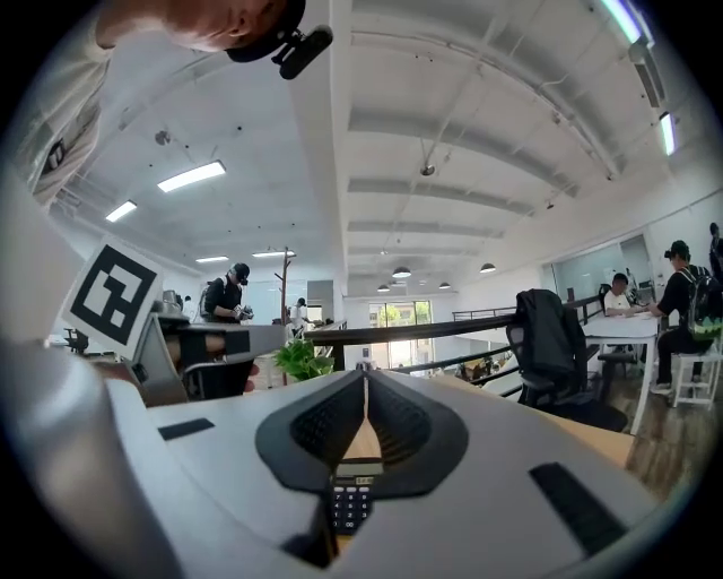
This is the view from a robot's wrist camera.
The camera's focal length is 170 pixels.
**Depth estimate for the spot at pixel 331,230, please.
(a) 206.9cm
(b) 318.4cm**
(a) 206.9cm

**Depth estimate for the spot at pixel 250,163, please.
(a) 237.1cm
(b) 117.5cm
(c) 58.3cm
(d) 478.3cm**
(a) 237.1cm

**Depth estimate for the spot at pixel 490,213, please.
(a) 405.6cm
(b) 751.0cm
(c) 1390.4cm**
(a) 405.6cm

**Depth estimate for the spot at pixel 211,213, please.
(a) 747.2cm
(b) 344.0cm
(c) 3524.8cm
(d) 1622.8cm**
(b) 344.0cm

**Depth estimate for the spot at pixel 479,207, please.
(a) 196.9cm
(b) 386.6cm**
(b) 386.6cm

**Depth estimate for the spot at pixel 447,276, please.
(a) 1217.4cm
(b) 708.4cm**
(b) 708.4cm

